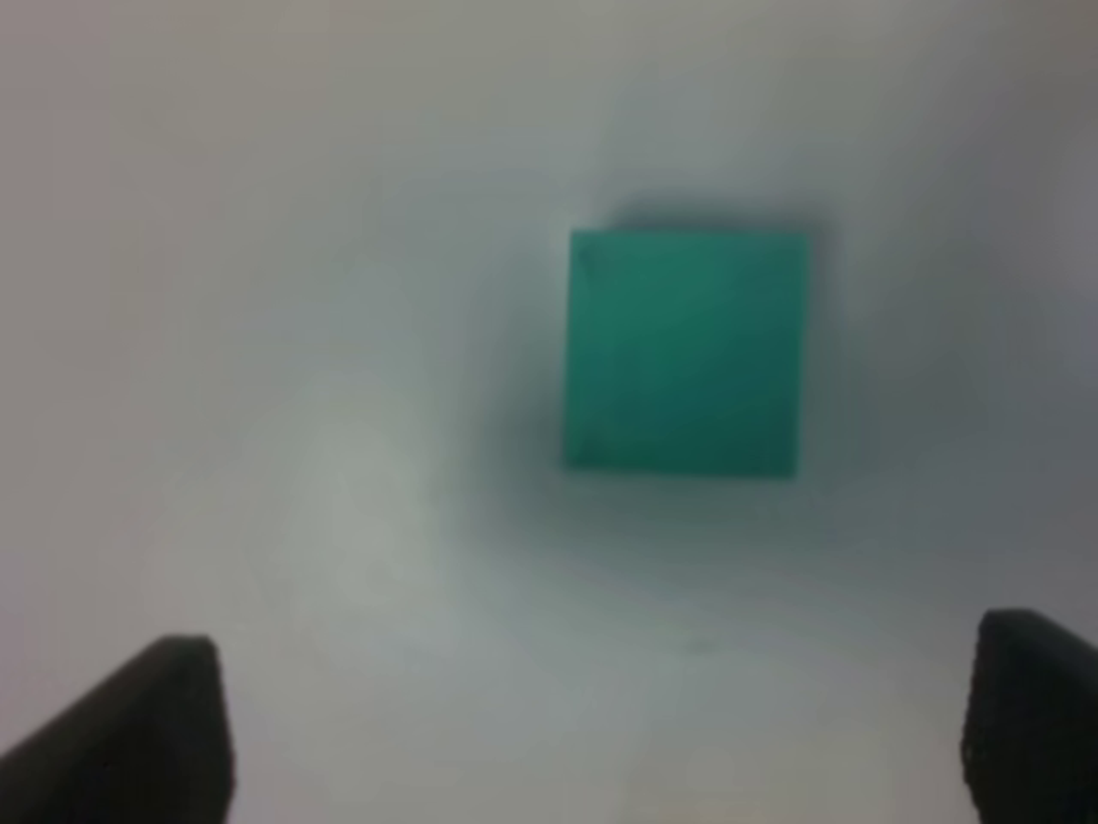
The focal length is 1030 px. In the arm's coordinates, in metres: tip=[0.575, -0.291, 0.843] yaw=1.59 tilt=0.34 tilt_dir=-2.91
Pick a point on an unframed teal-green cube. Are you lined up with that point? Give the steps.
Unframed teal-green cube: at (683, 318)
Going straight down, the gripper lands at: (601, 535)
Gap right in the image ≈ 0.016 m
Gap up in the image ≈ 0.044 m
Image right, in the arm's axes = (cos(yaw), sin(yaw)) = (cos(1.59), sin(1.59)) = (-0.019, 1.000)
Image up, in the arm's axes = (-sin(yaw), cos(yaw)) = (-1.000, -0.019)
Move = gap right × image right + gap up × image up = 0.016 × (-0.019, 1.000) + 0.044 × (-1.000, -0.019) = (-0.044, 0.015) m
Goal = tip + move = (0.575, -0.291) + (-0.044, 0.015) = (0.531, -0.276) m
Length of the move = √((-0.044)² + 0.015²) = 0.046 m
Lined up (within 0.02 m)? 0.046 ≥ 0.02, so no
